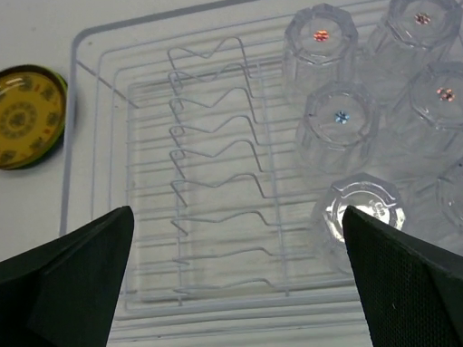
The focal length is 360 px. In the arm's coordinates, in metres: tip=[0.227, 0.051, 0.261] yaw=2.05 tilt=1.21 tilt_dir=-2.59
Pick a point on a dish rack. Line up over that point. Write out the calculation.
Dish rack: at (149, 209)
Spot straight below the gripper: (282, 250)
Error right in the image ≈ -0.154 m
Error up in the image ≈ 0.048 m
Image right, in the arm's axes = (cos(yaw), sin(yaw)) = (cos(2.05), sin(2.05)) = (-0.461, 0.887)
Image up, in the arm's axes = (-sin(yaw), cos(yaw)) = (-0.887, -0.461)
Move = error right × image right + error up × image up = -0.154 × (-0.461, 0.887) + 0.048 × (-0.887, -0.461) = (0.028, -0.159) m
Target = tip + move = (0.227, 0.051) + (0.028, -0.159) = (0.255, -0.108) m
Distance to move = √(0.028² + (-0.159)²) = 0.161 m
Lined up already (within 0.02 m)? 0.161 ≥ 0.02, so no
